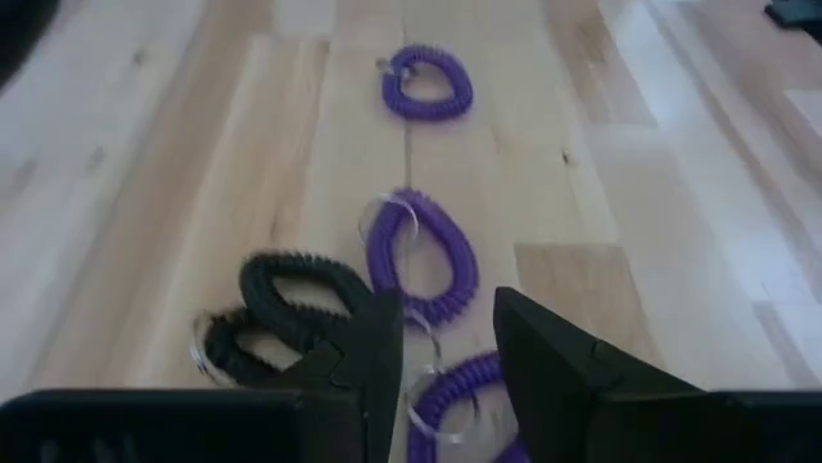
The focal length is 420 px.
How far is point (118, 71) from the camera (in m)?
0.218
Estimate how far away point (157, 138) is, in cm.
19.2
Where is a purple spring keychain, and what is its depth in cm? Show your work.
Pixel: (441, 109)
Edge pixels: (381, 89), (468, 76)
Size in the image = √((468 − 381)² + (89 − 76)²) = 88 px
Real size ≈ 4.6 cm
Depth = focal length × real size / size in the image = 420 × 4.6 / 88 = 22.0 cm
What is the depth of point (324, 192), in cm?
17.9
